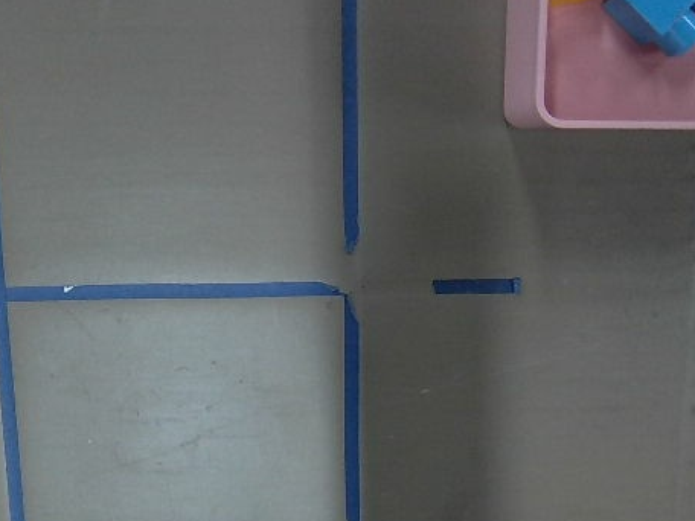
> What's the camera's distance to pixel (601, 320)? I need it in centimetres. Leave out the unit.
49
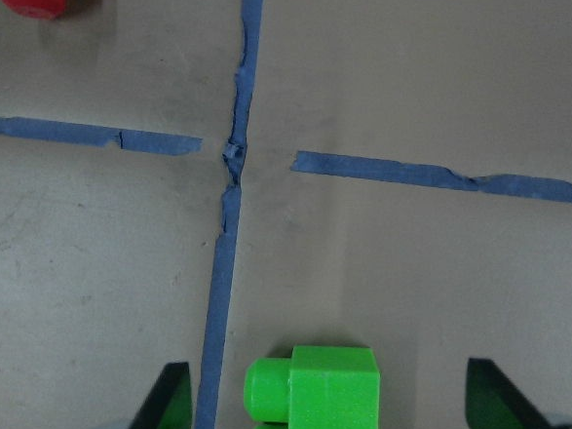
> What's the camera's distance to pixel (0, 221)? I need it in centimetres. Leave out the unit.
23
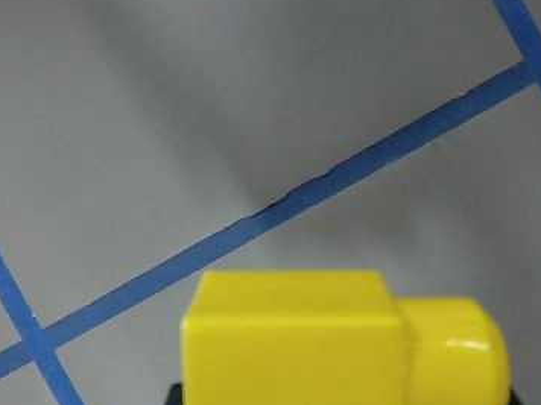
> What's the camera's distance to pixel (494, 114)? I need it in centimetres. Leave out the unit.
27
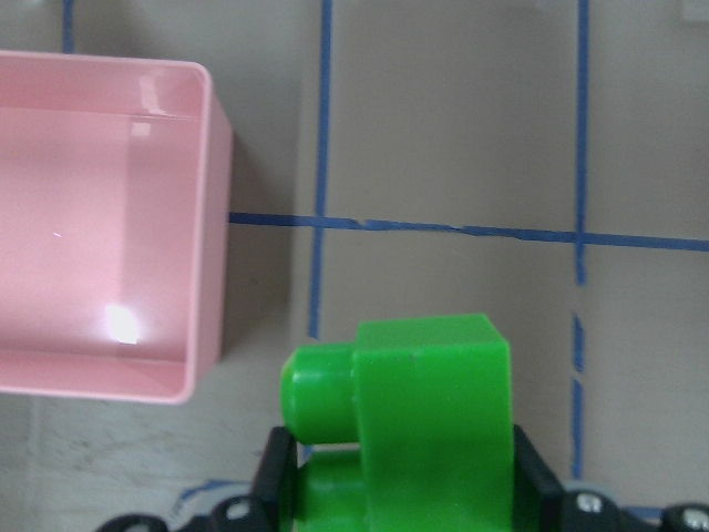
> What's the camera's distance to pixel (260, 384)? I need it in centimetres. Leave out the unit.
46
